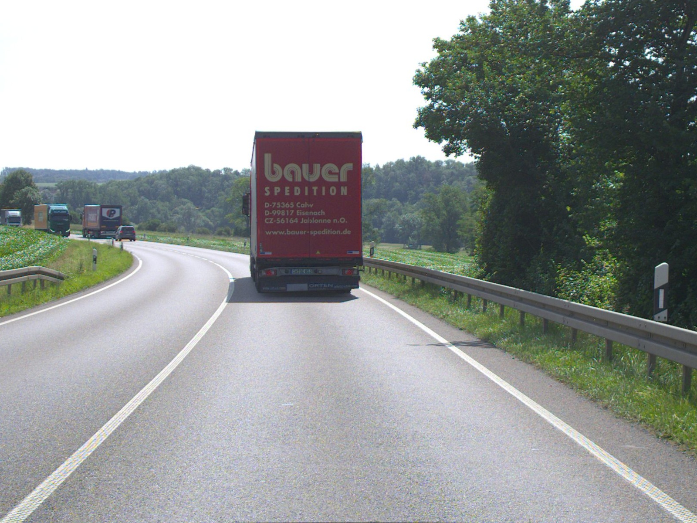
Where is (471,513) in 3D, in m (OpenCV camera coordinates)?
(0.69, 1.39, 8.33)

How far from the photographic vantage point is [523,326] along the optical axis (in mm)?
22371

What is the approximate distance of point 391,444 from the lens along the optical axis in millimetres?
10946

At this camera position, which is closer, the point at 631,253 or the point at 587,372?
the point at 587,372

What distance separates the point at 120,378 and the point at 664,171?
35.2ft

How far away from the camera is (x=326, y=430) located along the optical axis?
11.6 metres

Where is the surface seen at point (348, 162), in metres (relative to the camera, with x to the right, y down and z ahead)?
(0.00, -2.28, 34.70)

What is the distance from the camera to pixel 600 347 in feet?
58.7

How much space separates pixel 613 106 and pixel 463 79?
1315 centimetres

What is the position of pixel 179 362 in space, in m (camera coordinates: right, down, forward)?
(-2.00, 1.19, 17.61)

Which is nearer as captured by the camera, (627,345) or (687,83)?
(627,345)

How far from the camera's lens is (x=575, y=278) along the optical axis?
101ft

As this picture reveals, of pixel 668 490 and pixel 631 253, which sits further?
pixel 631 253

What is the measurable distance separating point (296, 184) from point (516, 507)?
26514mm

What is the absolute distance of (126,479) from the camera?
30.3ft

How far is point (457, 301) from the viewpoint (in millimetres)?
30069

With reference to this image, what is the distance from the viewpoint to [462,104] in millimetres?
39181

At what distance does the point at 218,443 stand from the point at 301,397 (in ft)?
10.4

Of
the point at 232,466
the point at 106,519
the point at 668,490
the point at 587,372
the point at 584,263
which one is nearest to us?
the point at 106,519

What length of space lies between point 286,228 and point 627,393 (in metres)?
21.4

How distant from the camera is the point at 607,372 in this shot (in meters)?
15.2

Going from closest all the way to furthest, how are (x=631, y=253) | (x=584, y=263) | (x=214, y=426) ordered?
(x=214, y=426), (x=631, y=253), (x=584, y=263)

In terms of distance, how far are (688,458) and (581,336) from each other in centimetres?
813
